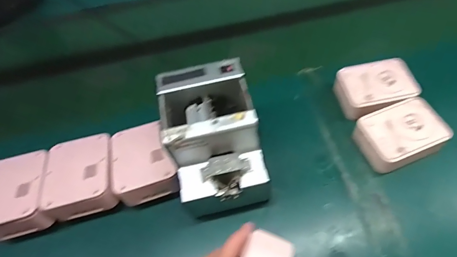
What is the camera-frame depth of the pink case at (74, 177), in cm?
46.6
